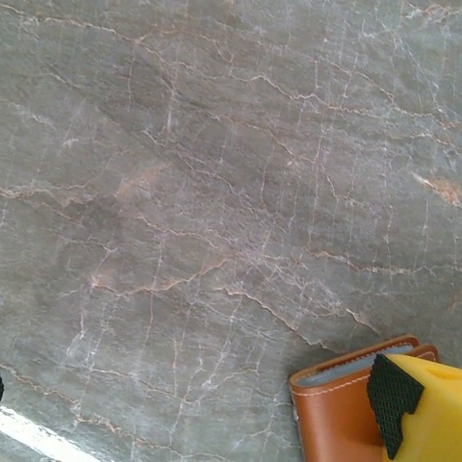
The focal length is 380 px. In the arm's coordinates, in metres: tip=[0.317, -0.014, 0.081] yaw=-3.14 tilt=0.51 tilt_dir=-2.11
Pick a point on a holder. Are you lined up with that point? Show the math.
Holder: at (338, 409)
Spot straight below the gripper: (139, 310)
Gap right in the picture ~ 0.085 m
Gap up in the picture ~ -0.046 m
Picture right, in the arm's axes = (cos(yaw), sin(yaw)) = (cos(-3.14), sin(-3.14)) = (-1.000, -0.002)
Picture up, in the arm's axes = (-sin(yaw), cos(yaw)) = (0.002, -1.000)
Move = gap right * picture right + gap up * picture up = 0.085 * (-1.000, -0.002) + (-0.046) * (0.002, -1.000) = (-0.085, 0.046) m
Target = tip + move = (0.317, -0.014) + (-0.085, 0.046) = (0.232, 0.032) m
Length of the move = sqrt((-0.085)**2 + 0.046**2) = 0.097 m
Lined up (within 0.02 m)? 0.097 >= 0.02, so no
